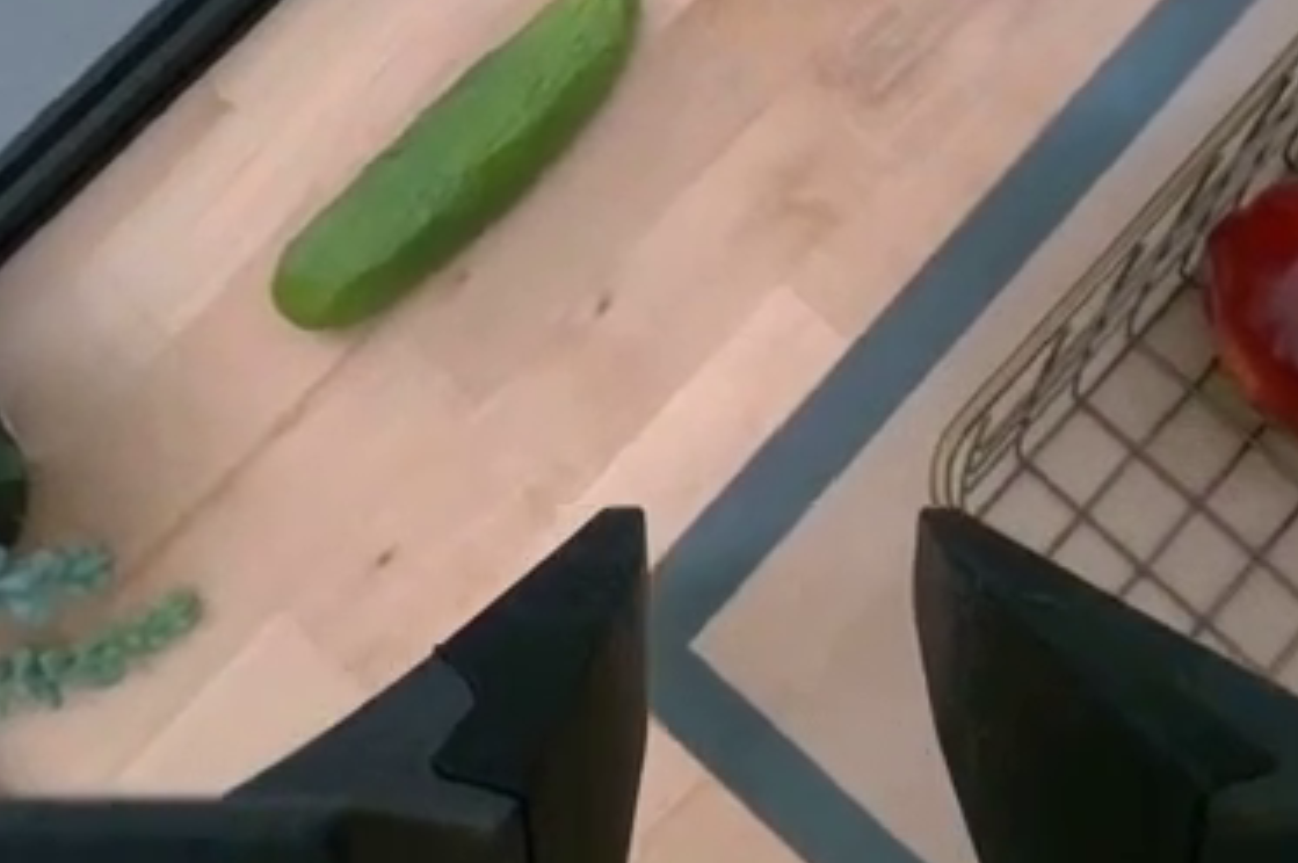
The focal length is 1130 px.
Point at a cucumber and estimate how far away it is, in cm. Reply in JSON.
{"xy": [509, 113], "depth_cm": 37.0}
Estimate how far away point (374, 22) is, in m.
0.41
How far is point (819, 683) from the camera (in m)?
0.36
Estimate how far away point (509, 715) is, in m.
0.07
